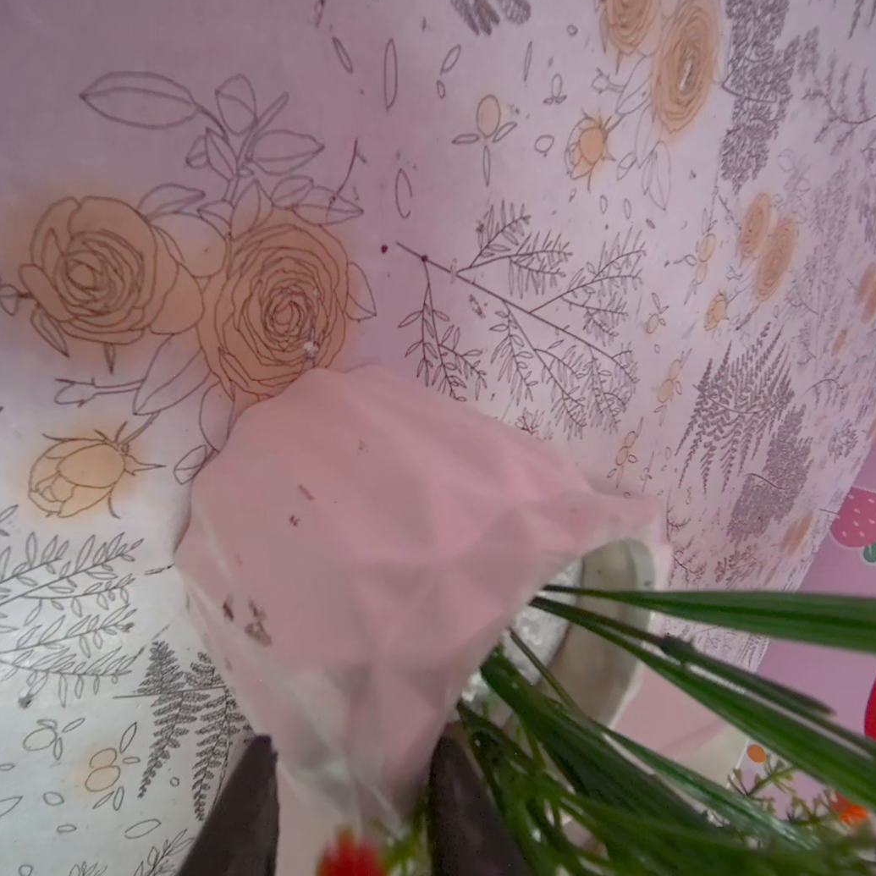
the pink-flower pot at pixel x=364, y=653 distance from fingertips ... 2.0 cm
